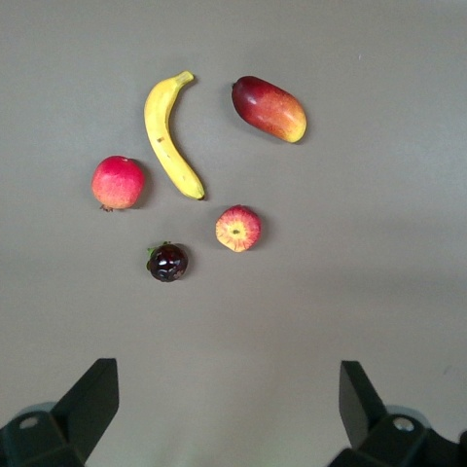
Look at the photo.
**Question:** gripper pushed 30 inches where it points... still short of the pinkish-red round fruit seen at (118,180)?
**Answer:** no

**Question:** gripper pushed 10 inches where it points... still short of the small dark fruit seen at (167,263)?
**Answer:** yes

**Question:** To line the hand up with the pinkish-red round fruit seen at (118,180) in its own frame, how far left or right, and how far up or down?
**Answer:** Shift 7.2 inches to the left and 4.4 inches up.

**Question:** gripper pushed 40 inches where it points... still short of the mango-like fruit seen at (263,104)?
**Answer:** no

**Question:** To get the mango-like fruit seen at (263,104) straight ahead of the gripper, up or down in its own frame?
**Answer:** For pointing at the mango-like fruit seen at (263,104), the required vertical shift in gripper coordinates is up.

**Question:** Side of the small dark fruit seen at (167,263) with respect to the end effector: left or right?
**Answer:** Left, as far as I can tell.

